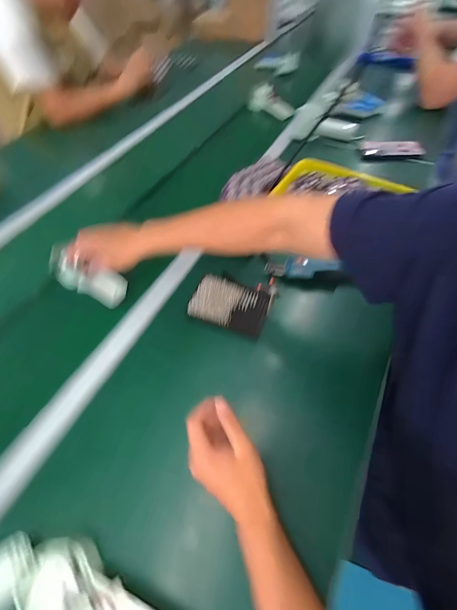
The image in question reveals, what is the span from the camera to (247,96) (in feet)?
3.339

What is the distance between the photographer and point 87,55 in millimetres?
1003

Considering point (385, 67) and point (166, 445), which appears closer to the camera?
point (166, 445)

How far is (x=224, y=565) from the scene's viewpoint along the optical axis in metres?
0.372

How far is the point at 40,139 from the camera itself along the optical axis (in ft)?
3.517

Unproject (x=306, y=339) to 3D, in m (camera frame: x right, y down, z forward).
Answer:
(0.149, 0.065, 0.509)

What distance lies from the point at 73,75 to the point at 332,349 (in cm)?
136.6

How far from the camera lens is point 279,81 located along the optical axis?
1.167 meters

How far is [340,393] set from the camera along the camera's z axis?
1.650 feet

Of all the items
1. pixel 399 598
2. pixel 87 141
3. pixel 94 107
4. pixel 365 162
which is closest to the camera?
pixel 399 598

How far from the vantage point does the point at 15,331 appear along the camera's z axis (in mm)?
854

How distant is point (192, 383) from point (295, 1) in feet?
5.938

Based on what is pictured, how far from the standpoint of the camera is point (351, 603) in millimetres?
359

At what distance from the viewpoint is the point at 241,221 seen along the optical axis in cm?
37.2

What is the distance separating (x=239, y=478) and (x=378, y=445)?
0.230 m

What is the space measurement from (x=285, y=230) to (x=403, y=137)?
0.845m

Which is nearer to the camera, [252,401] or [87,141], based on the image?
[252,401]

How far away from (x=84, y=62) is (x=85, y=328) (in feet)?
3.315

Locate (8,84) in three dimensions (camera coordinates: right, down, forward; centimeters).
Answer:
(-74.2, -74.4, 89.8)

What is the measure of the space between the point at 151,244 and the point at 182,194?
863 mm

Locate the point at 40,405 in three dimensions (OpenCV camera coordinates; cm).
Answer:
(-61.2, 32.5, 86.4)

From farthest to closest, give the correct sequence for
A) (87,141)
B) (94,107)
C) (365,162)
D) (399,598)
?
(87,141) > (94,107) > (365,162) > (399,598)

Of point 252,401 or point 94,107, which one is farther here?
point 94,107
